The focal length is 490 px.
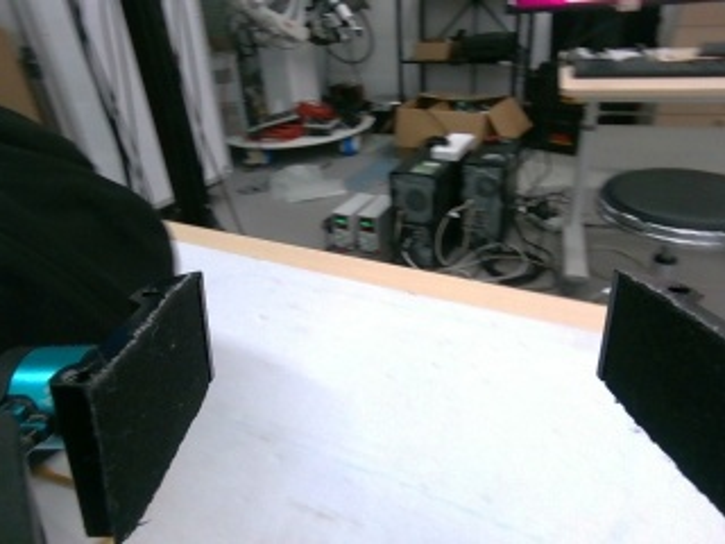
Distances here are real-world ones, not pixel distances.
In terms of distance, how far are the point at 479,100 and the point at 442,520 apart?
2795 mm

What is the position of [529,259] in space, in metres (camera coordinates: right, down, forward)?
(0.581, -0.044, 1.734)

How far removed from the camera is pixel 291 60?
9.547 ft

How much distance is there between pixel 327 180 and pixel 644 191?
1.788 m

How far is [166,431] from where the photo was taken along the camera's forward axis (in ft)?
0.268

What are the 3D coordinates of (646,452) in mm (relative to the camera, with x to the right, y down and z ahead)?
(183, 116, 319)

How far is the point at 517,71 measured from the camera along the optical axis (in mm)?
2808

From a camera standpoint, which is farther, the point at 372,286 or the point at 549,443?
the point at 372,286

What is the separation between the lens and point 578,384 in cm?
37.4

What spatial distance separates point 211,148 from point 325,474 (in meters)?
2.261

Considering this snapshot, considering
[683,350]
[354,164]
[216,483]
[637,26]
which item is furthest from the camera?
[354,164]

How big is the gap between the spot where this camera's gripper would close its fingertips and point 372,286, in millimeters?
399

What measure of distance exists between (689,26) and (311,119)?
6.174 ft

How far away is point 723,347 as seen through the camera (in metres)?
0.070

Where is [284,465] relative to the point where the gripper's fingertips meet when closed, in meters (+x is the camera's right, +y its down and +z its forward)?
(-0.059, 0.123, 0.215)

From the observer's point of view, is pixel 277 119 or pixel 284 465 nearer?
pixel 284 465

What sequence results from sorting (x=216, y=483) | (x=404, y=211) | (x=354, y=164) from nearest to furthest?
(x=216, y=483)
(x=404, y=211)
(x=354, y=164)

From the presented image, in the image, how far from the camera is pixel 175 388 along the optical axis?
8.5 cm

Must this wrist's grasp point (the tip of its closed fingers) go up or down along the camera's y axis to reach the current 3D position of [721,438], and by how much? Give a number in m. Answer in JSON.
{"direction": "down", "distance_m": 0.018}

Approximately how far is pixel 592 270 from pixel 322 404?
1521 mm

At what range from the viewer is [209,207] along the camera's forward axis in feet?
4.933

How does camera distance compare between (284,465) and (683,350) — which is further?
(284,465)

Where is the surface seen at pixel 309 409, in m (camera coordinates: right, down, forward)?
(-0.041, 0.103, 0.371)

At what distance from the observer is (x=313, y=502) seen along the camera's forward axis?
0.304m

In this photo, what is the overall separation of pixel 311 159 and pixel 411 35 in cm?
108.9

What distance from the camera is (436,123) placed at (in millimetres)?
2571

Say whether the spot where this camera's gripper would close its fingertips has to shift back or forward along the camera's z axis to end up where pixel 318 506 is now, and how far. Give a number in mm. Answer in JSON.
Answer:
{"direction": "forward", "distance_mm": 189}
